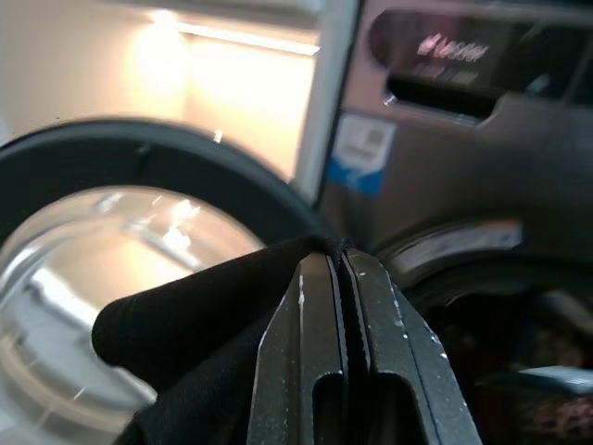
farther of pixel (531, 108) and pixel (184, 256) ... pixel (184, 256)
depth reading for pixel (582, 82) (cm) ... 26
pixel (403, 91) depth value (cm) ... 33
